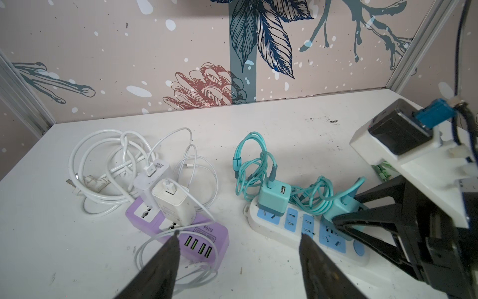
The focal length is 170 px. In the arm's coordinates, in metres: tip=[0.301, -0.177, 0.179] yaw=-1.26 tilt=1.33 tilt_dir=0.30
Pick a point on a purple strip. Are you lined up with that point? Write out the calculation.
Purple strip: at (207, 240)
Where the gripper would land, going straight down: below the picture
Gap right in the picture ≈ -0.038 m
Gap up in the picture ≈ 0.053 m
Picture right, in the arm's axes = (cos(yaw), sin(yaw)) = (cos(-1.26), sin(-1.26)) = (0.306, -0.952)
Picture up, in the arm's axes = (-sin(yaw), cos(yaw)) = (0.952, 0.306)
Move = gap right * picture right + gap up * picture up = -0.038 * (0.306, -0.952) + 0.053 * (0.952, 0.306) = (0.039, 0.052) m
New position = tip + move = (0.301, -0.177) + (0.039, 0.052) = (0.340, -0.125) m
Length of the move = sqrt(0.039^2 + 0.052^2) = 0.065 m
Lined up (within 0.02 m)? 0.065 >= 0.02, so no
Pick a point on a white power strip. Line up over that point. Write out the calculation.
White power strip: at (292, 230)
Where the gripper would land, going straight down: below the picture
Gap right in the picture ≈ 0.082 m
Gap up in the picture ≈ 0.068 m
Picture right, in the arm's axes = (cos(yaw), sin(yaw)) = (cos(-1.26), sin(-1.26)) = (0.306, -0.952)
Picture up, in the arm's axes = (-sin(yaw), cos(yaw)) = (0.952, 0.306)
Move = gap right * picture right + gap up * picture up = 0.082 * (0.306, -0.952) + 0.068 * (0.952, 0.306) = (0.090, -0.057) m
New position = tip + move = (0.301, -0.177) + (0.090, -0.057) = (0.391, -0.234) m
Length of the move = sqrt(0.090^2 + (-0.057)^2) = 0.107 m
Lined up before the move (within 0.02 m)? 0.107 >= 0.02, so no
